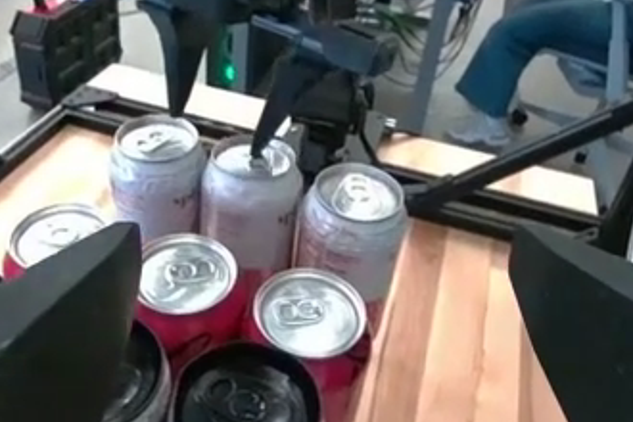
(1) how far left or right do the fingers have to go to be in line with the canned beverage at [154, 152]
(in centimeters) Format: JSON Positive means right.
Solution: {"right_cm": -8.9}
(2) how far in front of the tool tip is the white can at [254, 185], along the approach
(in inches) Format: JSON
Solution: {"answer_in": 9.9}
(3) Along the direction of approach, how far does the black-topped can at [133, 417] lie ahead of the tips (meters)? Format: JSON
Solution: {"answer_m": 0.071}
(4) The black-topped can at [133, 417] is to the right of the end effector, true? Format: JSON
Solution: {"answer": false}
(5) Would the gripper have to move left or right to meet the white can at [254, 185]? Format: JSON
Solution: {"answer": "left"}
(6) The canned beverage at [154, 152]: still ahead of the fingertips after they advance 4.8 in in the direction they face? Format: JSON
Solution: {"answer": true}
